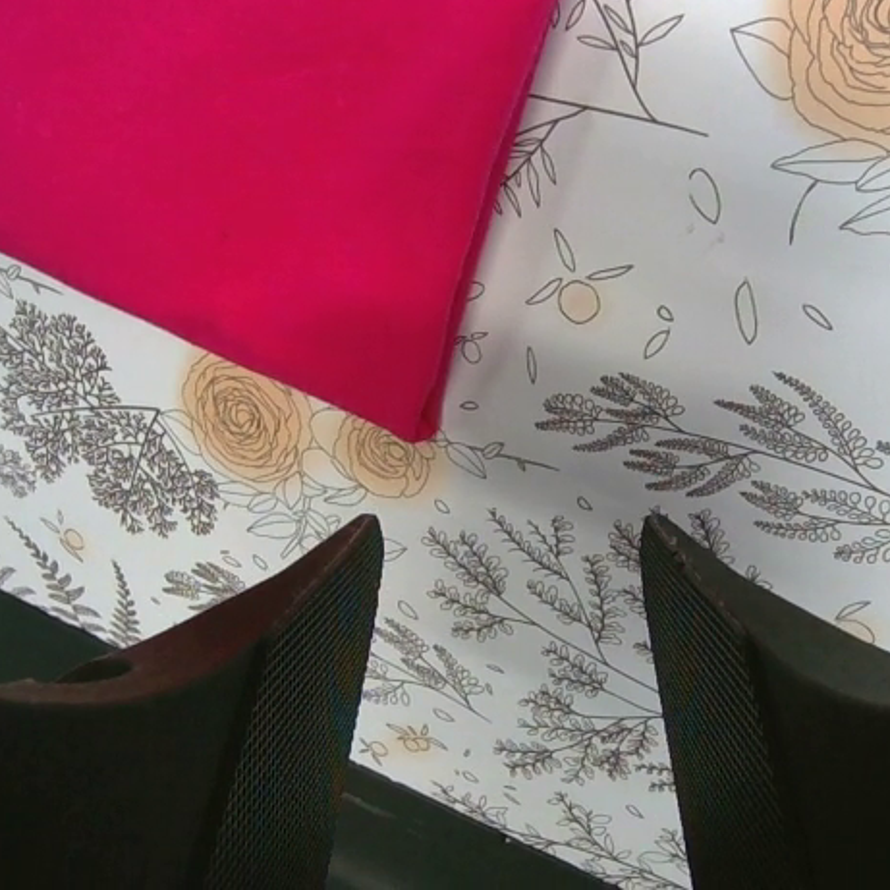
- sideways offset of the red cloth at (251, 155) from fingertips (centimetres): left: 6
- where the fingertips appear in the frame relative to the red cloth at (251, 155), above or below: below
